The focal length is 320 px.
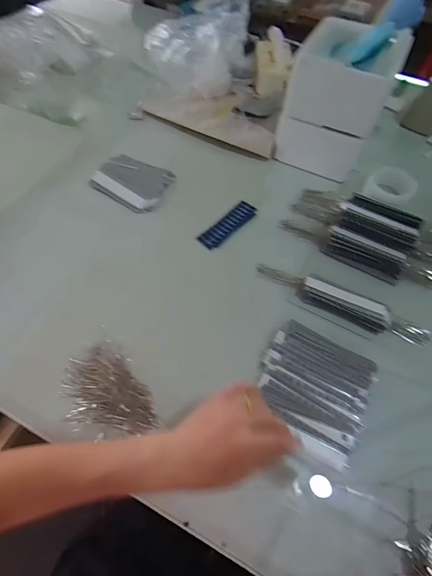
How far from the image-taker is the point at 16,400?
43.3 centimetres

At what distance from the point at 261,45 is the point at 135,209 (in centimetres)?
62.8

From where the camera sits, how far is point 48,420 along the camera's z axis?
16.47 inches

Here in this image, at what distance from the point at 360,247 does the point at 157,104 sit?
1.941 feet

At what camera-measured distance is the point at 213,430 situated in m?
0.31

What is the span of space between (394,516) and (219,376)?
0.29 meters

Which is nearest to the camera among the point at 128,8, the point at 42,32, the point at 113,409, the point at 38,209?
the point at 113,409

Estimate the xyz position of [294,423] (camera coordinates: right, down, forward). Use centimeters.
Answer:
(10.5, 18.0, 42.4)

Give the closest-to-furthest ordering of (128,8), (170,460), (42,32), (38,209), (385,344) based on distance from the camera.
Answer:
(170,460)
(385,344)
(38,209)
(42,32)
(128,8)

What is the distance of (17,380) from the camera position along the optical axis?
461mm

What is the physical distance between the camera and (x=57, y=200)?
0.58m

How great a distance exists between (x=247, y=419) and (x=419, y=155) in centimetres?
74.0

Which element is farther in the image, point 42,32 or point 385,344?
point 42,32

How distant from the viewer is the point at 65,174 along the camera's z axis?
59.7 centimetres

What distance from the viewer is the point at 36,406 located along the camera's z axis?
1.408 ft

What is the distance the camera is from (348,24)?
1.953 ft

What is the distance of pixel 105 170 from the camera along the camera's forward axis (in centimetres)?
63.0

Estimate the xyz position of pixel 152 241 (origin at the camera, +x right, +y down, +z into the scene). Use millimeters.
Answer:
(-122, -91, 618)

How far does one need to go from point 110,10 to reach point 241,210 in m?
1.29

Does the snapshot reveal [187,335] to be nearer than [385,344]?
No

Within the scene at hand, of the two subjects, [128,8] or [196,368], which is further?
[128,8]

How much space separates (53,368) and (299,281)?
410mm

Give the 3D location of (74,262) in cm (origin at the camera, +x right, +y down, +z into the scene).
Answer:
(-26.1, -4.6, 58.7)
